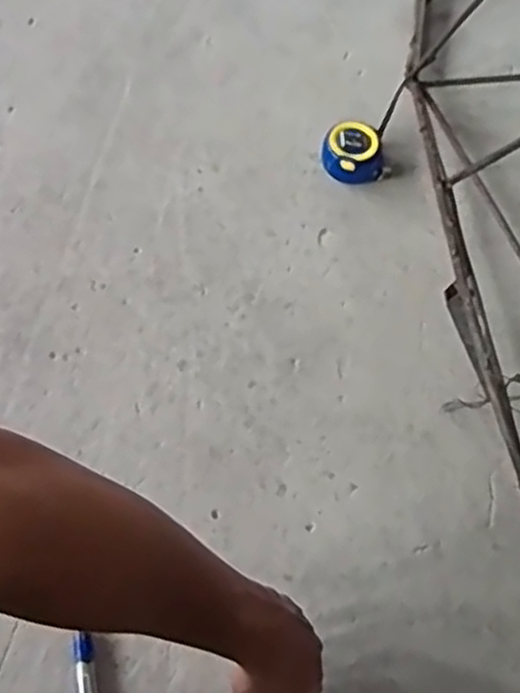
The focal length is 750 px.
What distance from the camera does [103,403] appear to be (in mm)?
769

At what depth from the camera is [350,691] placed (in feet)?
2.113

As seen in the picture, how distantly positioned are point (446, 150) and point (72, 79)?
47.5cm

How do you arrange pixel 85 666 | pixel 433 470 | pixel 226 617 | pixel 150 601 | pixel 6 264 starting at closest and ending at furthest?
pixel 150 601 → pixel 226 617 → pixel 85 666 → pixel 433 470 → pixel 6 264

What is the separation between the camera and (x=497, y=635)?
0.660 meters

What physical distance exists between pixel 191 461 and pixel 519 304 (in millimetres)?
397

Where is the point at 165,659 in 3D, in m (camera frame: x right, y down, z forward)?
(-0.082, 0.274, 0.658)

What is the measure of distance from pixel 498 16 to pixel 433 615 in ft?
2.720

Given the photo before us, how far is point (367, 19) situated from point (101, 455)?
0.678 m

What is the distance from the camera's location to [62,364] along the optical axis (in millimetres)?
791

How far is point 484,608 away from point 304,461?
217 millimetres

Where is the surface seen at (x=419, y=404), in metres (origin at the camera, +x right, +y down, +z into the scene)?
(0.165, 0.060, 0.766)

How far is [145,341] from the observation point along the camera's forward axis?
0.805 meters

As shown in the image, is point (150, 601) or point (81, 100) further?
point (81, 100)

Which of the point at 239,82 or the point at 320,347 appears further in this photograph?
the point at 239,82

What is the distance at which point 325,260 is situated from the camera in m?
0.852

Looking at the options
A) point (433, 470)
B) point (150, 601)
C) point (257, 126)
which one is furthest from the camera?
point (257, 126)

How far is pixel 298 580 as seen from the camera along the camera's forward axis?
0.687 metres

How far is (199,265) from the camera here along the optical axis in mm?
847

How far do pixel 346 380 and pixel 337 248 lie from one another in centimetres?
16.9

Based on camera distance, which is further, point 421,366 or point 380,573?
point 421,366

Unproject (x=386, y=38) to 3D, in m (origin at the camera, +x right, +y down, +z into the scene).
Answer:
(0.168, -0.407, 0.998)

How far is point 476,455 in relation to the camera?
2.426 ft
